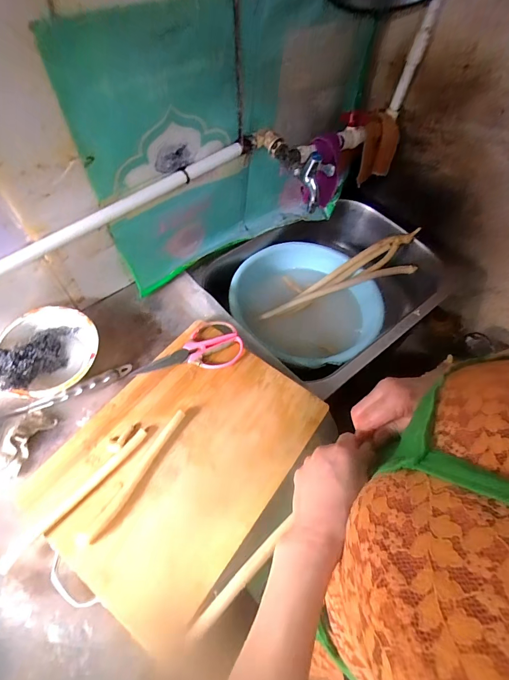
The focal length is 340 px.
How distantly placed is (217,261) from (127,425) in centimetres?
39.2

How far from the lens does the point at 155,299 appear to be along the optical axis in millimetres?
656

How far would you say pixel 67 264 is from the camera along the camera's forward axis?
56.1cm

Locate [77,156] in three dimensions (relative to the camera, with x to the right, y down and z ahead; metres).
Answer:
(-0.234, -0.243, 0.448)

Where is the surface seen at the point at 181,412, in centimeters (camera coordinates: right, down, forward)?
(-11.1, 11.1, 51.5)

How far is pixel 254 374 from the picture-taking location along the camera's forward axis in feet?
1.87

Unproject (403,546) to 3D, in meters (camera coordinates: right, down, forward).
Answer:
(0.083, 0.115, 0.189)

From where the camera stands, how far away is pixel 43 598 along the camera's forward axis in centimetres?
41.1

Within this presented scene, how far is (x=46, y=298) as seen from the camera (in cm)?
57.3

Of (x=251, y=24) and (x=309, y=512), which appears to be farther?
(x=251, y=24)

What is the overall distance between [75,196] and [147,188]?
10.7 cm

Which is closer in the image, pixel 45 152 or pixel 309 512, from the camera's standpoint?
pixel 309 512

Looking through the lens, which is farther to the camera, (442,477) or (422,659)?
(442,477)

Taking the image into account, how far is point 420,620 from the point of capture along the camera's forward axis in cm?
16.0

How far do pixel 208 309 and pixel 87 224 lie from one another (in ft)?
0.81

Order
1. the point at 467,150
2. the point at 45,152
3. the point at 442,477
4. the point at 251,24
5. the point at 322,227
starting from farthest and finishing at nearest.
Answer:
the point at 322,227, the point at 467,150, the point at 251,24, the point at 45,152, the point at 442,477

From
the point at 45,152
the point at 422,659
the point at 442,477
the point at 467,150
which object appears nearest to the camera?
the point at 422,659

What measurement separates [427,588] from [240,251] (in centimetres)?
69.0

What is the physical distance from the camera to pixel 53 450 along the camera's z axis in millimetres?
505

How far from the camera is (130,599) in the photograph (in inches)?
16.11

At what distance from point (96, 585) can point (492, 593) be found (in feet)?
1.42

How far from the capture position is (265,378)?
568 millimetres

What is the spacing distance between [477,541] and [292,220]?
0.75m
